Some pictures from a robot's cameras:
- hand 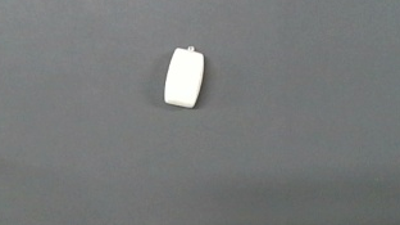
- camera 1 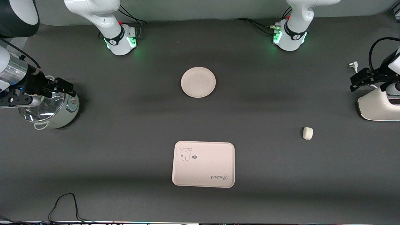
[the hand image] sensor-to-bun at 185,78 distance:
21.2 inches
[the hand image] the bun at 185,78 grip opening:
1.5 inches
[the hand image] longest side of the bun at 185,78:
2.6 inches
